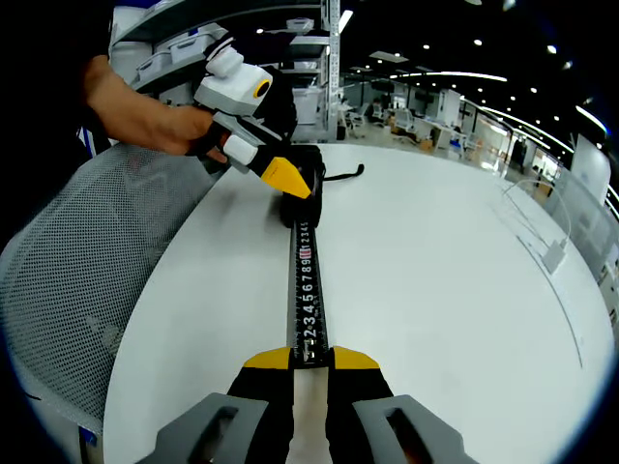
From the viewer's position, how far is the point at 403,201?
0.310 meters

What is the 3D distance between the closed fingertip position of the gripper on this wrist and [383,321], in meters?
0.066

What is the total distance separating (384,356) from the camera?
5.36 inches

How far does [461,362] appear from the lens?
0.397ft

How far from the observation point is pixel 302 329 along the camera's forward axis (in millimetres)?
127

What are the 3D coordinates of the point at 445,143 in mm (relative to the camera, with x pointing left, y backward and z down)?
(-2814, -3294, -2170)

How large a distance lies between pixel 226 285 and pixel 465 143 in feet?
16.700

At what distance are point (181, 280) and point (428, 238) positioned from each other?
0.305m

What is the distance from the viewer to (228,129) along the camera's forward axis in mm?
161

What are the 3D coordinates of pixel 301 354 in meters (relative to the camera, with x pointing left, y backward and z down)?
(0.007, -0.113, 0.067)

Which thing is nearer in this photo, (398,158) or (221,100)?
(221,100)

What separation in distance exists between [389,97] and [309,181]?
19.315 ft

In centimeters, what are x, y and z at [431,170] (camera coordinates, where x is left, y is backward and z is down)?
(-31.4, -45.0, -19.8)

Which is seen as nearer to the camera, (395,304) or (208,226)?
(395,304)

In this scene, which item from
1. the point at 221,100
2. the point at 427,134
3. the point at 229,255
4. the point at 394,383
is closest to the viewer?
the point at 394,383

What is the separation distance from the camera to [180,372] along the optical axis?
0.115 metres

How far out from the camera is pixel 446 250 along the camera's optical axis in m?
0.224

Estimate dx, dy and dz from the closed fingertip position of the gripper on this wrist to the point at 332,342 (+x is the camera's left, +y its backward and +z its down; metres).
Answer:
(-0.011, -0.021, 0.014)

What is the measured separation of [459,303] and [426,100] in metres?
6.124

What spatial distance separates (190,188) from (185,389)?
1.027 ft

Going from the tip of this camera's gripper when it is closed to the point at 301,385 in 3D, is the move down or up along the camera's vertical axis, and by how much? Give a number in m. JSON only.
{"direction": "down", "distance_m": 0.037}

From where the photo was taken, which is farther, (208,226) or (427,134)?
(427,134)

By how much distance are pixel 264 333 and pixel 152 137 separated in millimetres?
239

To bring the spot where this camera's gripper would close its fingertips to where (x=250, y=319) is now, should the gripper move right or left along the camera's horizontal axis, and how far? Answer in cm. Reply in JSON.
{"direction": "left", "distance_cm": 5.6}

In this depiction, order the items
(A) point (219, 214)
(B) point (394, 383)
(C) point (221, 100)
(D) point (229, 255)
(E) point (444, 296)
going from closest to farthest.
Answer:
(B) point (394, 383)
(C) point (221, 100)
(E) point (444, 296)
(D) point (229, 255)
(A) point (219, 214)

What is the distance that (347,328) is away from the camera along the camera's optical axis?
156mm

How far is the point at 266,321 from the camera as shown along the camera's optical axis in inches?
6.27
